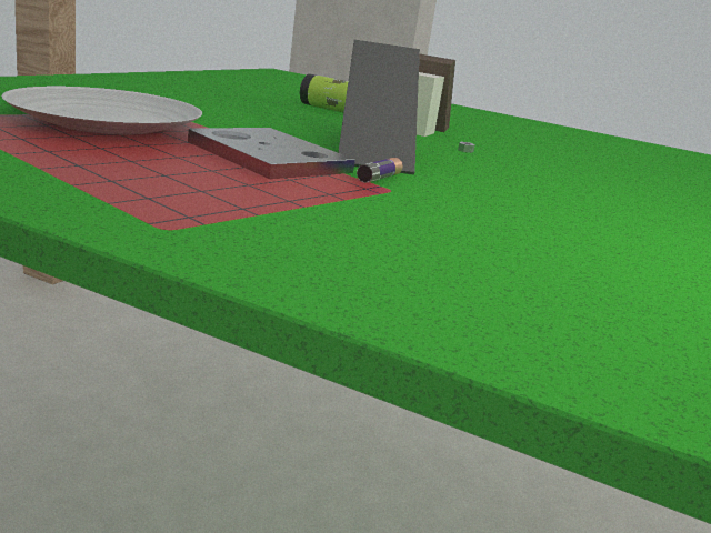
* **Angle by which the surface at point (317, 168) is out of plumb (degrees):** 0
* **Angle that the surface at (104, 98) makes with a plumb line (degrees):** 63
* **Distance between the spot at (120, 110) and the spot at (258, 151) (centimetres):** 25.5
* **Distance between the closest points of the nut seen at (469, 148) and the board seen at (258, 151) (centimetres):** 25.2
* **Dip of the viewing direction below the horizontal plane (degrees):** 21
